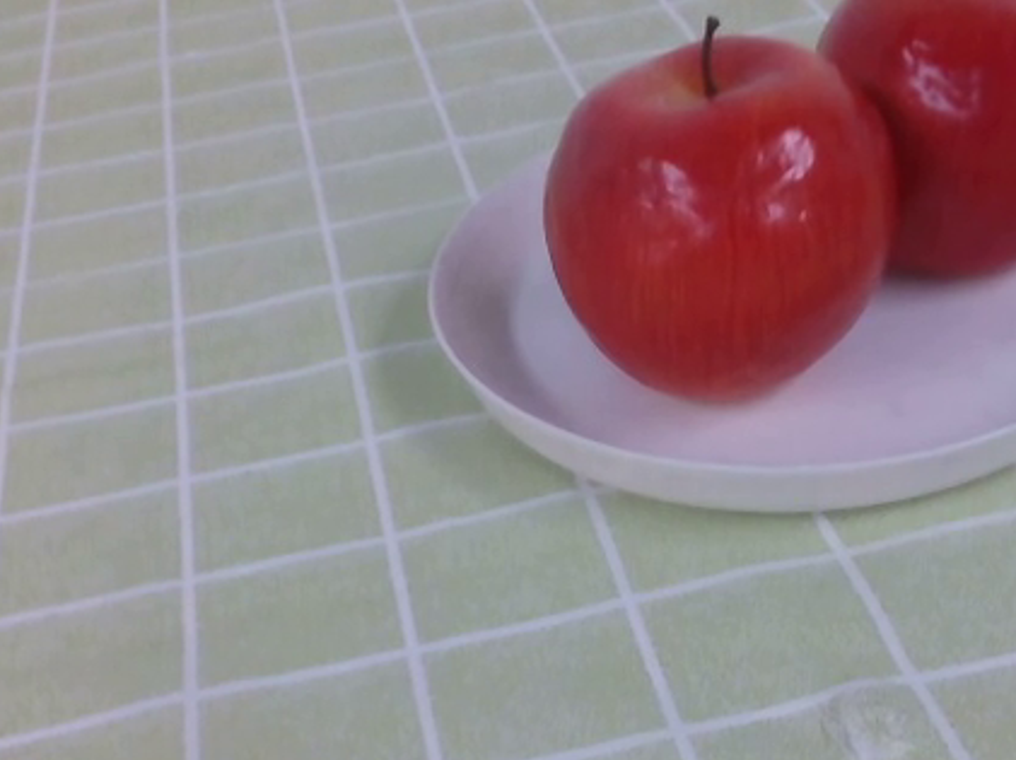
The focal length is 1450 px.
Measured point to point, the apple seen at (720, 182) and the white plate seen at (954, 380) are 8.8 cm apart.
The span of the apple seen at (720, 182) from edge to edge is 7.9 cm.
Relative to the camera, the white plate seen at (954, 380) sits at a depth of 35.4 cm.
